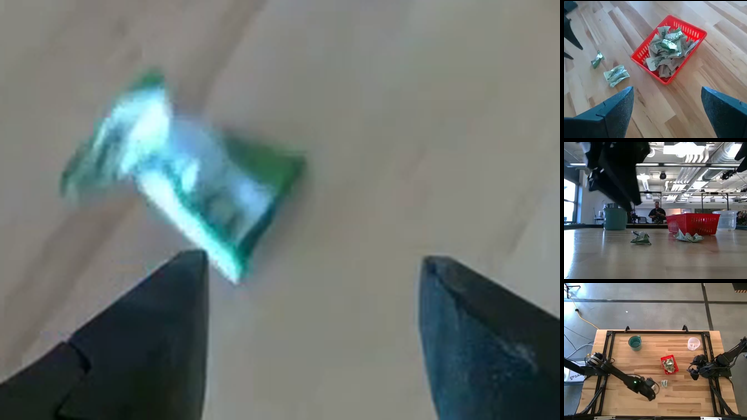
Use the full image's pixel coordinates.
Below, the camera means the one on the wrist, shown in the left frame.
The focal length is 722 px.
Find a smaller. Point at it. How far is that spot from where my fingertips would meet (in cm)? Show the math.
Where the fingertips would meet: at (325, 295), depth: about 11.0 cm
Smaller: at (187, 185), depth: about 15.6 cm
Ahead = object depth - fingertip depth = 15.6 - 11.0 = 4.6 cm
Right of the fingertips: about -2.6 cm
Down from the fingertips: about -1.6 cm
Distance = sqrt(ahead^2 + right^2 + down^2) = sqrt(4.6^2 + (-2.6)^2 + (-1.6)^2) = 5.5 cm
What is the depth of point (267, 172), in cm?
16.3
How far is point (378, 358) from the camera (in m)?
0.170
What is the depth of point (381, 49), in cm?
17.7
